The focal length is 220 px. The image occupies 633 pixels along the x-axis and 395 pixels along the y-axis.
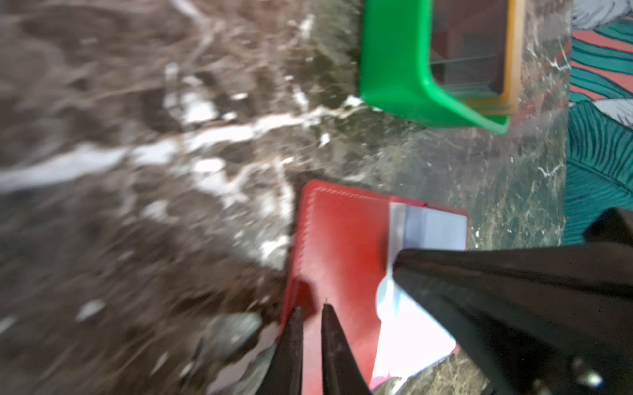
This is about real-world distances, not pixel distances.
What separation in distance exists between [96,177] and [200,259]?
3.8cm

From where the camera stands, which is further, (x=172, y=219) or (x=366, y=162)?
(x=366, y=162)

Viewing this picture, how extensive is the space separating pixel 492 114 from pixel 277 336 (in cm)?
15.9

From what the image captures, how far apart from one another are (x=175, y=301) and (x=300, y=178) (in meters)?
0.063

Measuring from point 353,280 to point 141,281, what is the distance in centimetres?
9.0

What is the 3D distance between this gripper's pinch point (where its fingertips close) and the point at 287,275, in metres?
0.019

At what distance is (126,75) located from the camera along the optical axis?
0.066 m

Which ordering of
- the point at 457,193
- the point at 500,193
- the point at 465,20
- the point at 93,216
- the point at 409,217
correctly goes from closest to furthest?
the point at 93,216 < the point at 465,20 < the point at 409,217 < the point at 457,193 < the point at 500,193

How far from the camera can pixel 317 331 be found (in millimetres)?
106

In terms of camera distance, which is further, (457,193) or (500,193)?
(500,193)

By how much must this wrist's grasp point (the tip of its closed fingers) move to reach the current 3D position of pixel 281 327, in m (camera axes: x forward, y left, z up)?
(0.003, 0.012, -0.005)

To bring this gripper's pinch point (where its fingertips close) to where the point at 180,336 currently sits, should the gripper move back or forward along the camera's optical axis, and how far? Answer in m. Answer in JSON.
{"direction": "back", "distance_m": 0.018}

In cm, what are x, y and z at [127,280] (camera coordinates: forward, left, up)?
(6.8, 5.6, -2.6)

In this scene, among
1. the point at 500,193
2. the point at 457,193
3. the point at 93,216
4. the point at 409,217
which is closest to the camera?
the point at 93,216

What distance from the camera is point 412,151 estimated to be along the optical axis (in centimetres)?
14.7

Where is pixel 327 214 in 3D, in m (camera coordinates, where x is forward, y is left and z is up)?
(0.106, -0.009, -0.011)

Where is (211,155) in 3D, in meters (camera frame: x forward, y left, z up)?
(0.080, 0.035, 0.012)

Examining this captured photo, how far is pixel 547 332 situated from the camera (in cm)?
7.2

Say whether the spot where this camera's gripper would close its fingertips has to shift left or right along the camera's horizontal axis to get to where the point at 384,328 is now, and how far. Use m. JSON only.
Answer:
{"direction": "right", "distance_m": 0.044}

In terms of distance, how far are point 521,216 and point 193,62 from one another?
382mm

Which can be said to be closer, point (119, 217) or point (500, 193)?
point (119, 217)

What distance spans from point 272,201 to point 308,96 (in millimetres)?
48

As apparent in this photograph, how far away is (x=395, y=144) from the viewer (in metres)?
0.137

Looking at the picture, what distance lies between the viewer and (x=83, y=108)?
0.061 meters

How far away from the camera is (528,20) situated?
0.275 metres

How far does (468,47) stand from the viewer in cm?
9.7

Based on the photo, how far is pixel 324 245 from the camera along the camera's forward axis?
106mm
